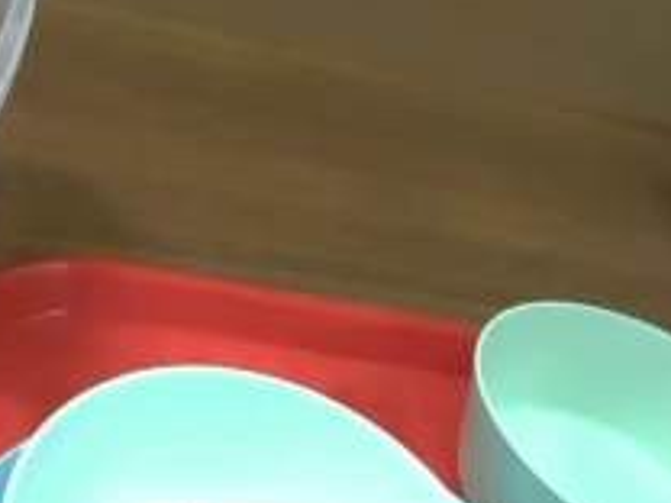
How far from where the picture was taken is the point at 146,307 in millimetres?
373

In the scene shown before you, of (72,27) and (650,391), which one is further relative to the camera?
(72,27)

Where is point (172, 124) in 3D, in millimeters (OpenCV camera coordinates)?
(-79, -62, 498)

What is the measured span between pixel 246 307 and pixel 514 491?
11.8 cm

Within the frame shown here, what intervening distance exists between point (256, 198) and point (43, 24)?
0.548 ft

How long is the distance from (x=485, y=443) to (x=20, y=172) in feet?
0.721

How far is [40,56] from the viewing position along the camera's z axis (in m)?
0.508

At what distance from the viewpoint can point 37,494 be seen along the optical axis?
0.259m

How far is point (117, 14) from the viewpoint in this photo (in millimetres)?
578

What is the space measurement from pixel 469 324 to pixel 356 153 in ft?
0.421

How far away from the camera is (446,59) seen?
0.648 meters

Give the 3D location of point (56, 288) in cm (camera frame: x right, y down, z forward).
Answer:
(-9.8, 1.3, 36.0)

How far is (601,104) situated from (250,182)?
29.9cm

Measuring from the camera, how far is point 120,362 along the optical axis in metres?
0.354

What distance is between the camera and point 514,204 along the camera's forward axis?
54.8 centimetres

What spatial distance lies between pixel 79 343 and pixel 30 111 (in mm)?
157

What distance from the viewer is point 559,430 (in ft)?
1.299

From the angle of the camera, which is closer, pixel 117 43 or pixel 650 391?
pixel 650 391

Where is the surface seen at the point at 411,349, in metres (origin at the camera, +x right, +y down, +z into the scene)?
(0.027, 0.036, 0.404)

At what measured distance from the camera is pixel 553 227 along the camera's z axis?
542mm
